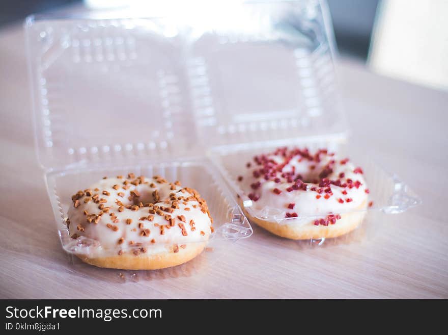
<question>wondering how long the white glazed donut seen at (139, 222) is</question>
<answer>approximately 3.5 inches</answer>
<question>distance the white icing seen at (135, 216) and the white glazed donut seen at (139, 222)</question>
<answer>approximately 0.3 inches</answer>
<question>Tell me how long the donut with red sprinkles seen at (304, 193) is, end to end.</question>
<answer>approximately 3.5 inches</answer>
<question>length the white icing seen at (135, 216) please</question>
<answer>approximately 3.4 inches</answer>
<question>Estimate the distance between the camera and the white icing seen at (135, 216).</question>
<answer>approximately 20.2 inches</answer>
